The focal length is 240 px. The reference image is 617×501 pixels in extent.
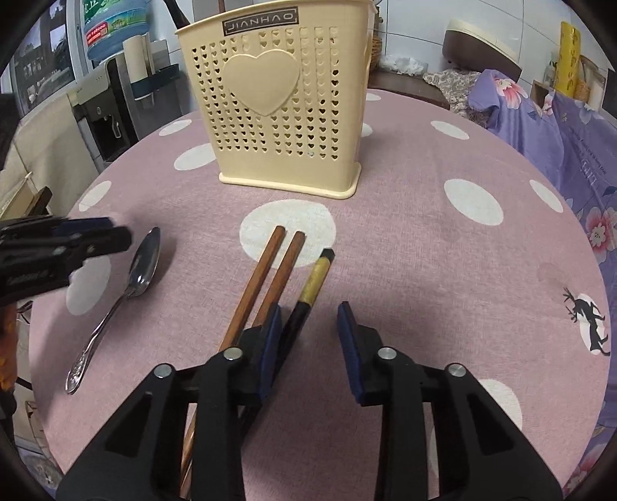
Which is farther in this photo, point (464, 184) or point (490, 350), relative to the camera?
point (464, 184)

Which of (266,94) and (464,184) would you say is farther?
(464,184)

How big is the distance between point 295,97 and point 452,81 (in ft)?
2.535

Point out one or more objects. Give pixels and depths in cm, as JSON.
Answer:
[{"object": "black chopstick", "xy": [314, 283], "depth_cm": 13.7}, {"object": "pink dotted tablecloth", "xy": [444, 269], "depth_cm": 14.3}, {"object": "cream utensil holder", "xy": [285, 100], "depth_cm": 13.4}]

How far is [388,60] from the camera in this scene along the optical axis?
0.662 meters

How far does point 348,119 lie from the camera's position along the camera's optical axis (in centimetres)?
13.7

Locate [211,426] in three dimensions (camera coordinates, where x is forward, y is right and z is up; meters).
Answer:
(0.044, -0.025, -0.045)

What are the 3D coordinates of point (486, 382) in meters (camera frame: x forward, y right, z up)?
(0.092, 0.103, -0.077)

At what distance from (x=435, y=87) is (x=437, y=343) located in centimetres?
82.6

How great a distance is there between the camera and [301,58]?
10.8 centimetres

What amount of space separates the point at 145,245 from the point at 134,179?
18.3 cm

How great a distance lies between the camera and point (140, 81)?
449 millimetres

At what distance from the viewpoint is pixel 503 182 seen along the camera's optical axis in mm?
213

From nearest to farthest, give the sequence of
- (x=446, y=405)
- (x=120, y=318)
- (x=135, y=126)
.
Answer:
(x=446, y=405)
(x=120, y=318)
(x=135, y=126)

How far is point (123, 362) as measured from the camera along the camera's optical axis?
0.345ft

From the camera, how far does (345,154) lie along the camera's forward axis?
0.160 meters

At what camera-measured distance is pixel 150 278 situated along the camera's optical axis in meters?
0.136

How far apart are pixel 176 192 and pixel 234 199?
0.074 metres
